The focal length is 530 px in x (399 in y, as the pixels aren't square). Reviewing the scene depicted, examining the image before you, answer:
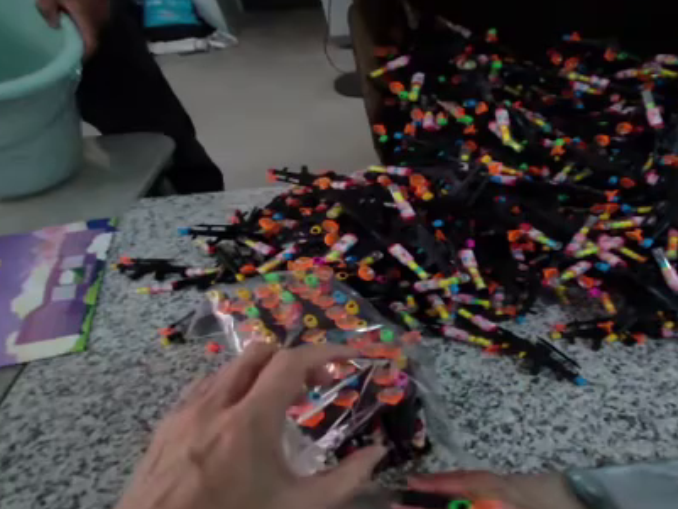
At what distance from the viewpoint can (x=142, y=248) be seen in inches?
30.55

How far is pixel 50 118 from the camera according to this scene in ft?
2.501

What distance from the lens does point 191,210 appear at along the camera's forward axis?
84.6 cm

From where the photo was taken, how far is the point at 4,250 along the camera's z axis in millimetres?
830

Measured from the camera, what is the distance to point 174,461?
229mm

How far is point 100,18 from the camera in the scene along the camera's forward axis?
2.657 ft

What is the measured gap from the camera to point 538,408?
0.429 metres

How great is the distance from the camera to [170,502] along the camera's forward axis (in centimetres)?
21.9

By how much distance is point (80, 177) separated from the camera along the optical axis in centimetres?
102.0
